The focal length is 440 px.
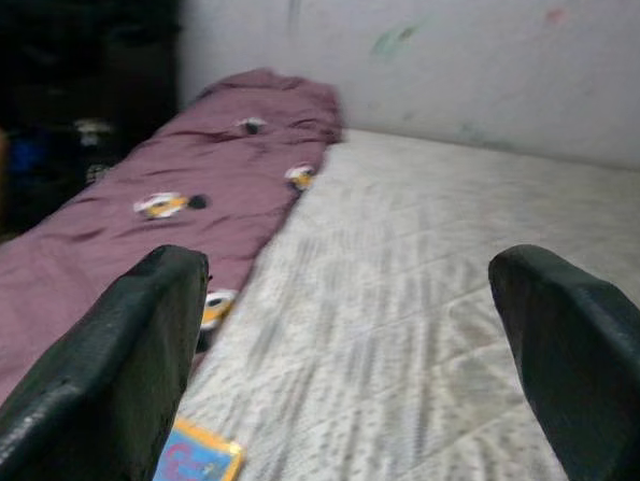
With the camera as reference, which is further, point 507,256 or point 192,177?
point 192,177

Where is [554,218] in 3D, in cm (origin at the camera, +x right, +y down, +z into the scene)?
(52.7, -4.9, 99.1)

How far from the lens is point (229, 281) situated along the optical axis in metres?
0.692

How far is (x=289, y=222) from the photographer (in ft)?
2.910

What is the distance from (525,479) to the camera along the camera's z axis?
47.0 centimetres

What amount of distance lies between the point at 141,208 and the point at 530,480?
769 millimetres

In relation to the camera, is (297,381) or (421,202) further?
(421,202)

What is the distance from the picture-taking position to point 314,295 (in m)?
0.701

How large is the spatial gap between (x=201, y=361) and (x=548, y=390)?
54.4 cm

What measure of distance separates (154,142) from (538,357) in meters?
1.164

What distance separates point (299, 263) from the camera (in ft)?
2.538

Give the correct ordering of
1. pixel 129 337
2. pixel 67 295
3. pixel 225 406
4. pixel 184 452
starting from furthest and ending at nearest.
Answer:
1. pixel 67 295
2. pixel 225 406
3. pixel 184 452
4. pixel 129 337

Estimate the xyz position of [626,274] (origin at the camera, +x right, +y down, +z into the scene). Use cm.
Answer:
(57.0, 6.4, 82.3)

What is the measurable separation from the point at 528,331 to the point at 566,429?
0.019 meters

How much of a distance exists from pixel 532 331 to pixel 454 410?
1.645 ft

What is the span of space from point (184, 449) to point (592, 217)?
984mm

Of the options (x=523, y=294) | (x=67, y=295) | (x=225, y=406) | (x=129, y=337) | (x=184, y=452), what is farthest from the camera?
(x=67, y=295)

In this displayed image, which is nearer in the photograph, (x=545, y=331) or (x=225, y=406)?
(x=545, y=331)

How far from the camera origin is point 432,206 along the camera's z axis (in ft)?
3.253

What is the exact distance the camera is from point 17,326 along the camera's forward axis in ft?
1.912

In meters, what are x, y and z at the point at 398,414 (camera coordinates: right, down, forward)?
(0.093, 0.206, 0.525)

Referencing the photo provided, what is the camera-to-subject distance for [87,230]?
30.89 inches

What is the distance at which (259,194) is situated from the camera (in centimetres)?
93.4
